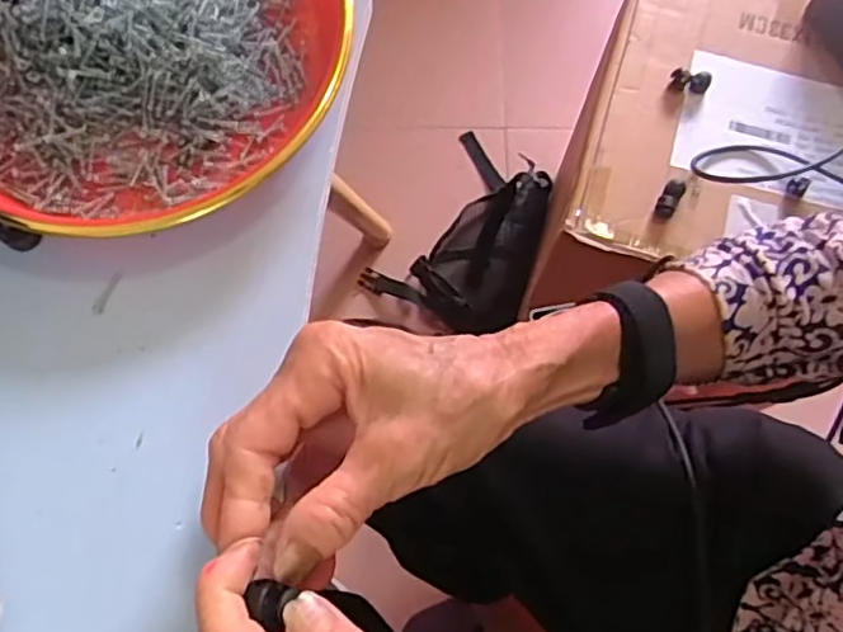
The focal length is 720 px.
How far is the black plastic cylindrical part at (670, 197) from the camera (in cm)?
62.7
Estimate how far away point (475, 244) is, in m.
0.981
